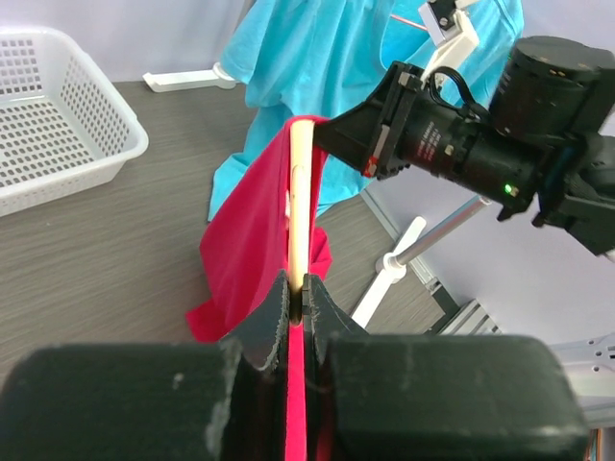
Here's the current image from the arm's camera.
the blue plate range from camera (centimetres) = Not in frame.
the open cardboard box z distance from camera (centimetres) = Not in the image.
